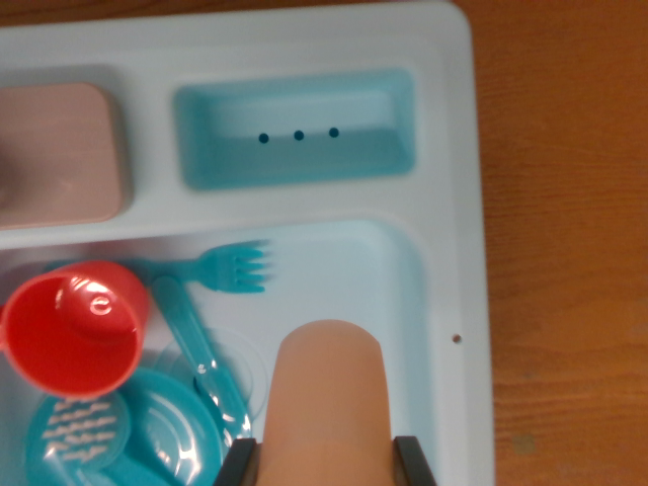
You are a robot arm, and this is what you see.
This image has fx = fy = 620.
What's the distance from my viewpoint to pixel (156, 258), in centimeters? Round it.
30 cm
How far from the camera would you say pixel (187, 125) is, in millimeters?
247 mm
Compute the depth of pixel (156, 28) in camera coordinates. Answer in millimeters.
227 mm
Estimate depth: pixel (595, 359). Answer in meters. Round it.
0.36 m
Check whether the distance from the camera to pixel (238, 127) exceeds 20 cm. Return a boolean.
true
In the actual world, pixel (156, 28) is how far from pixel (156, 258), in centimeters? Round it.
11 cm
